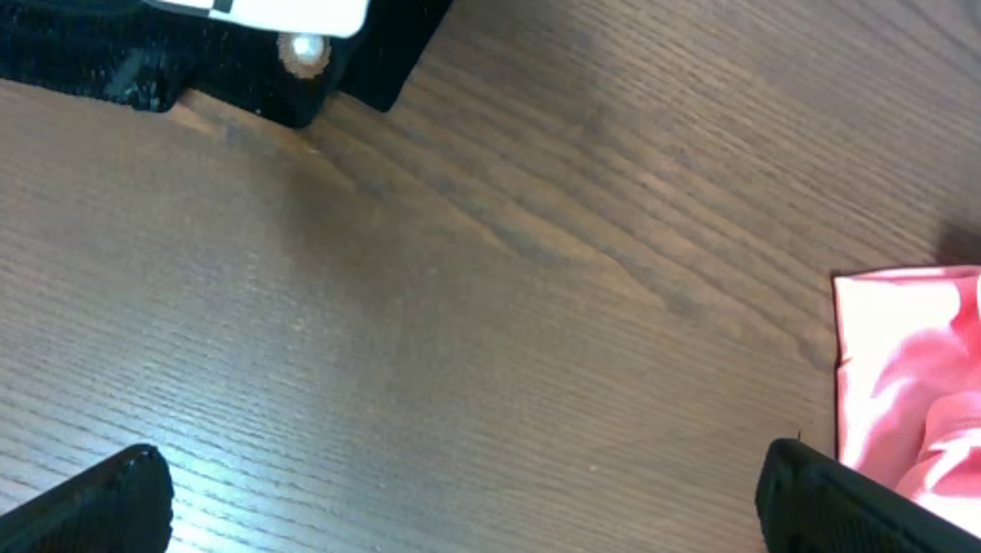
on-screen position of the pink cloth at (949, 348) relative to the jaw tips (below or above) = above
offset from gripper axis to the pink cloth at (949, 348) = 27.1 centimeters right, then 12.0 centimeters down
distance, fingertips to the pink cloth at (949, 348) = 36.1 centimeters
